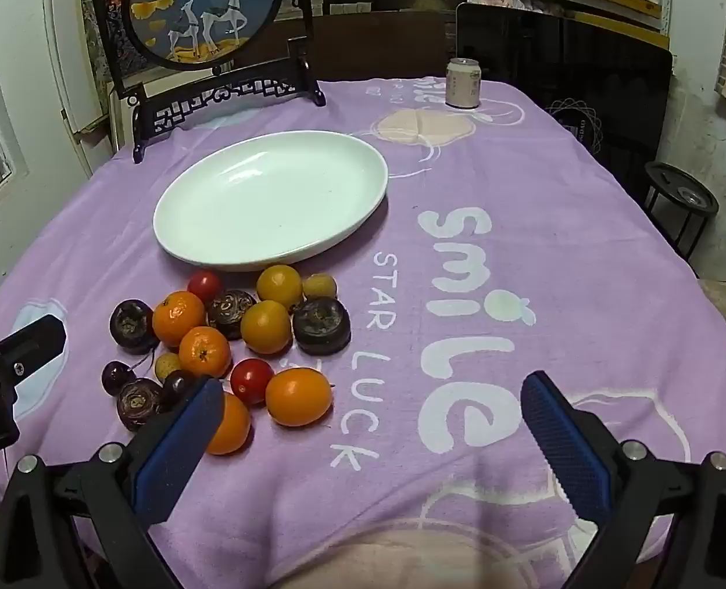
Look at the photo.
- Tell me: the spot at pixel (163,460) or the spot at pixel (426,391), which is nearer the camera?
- the spot at pixel (163,460)
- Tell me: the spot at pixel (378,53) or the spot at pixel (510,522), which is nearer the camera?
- the spot at pixel (510,522)
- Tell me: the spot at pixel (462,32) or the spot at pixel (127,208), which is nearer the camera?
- the spot at pixel (127,208)
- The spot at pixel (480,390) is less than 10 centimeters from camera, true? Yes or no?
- no
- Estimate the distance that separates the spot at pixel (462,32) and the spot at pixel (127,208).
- 115.7 centimeters
